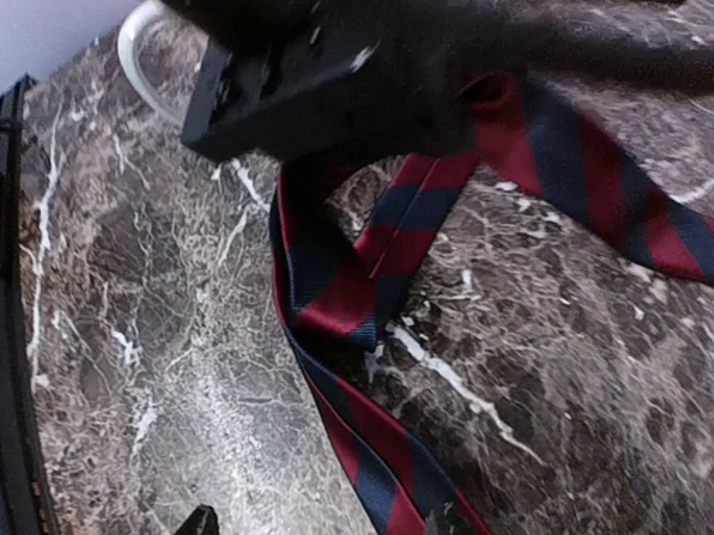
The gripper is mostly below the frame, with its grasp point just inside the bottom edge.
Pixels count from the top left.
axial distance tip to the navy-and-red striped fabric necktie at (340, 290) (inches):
5.0
